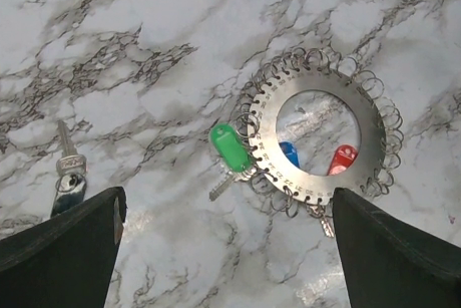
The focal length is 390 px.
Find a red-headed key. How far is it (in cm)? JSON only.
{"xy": [345, 156], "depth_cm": 37.8}
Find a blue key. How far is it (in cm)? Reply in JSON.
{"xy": [287, 147], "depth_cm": 36.8}
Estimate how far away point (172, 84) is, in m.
0.369
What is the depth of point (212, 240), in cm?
34.5
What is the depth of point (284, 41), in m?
0.398
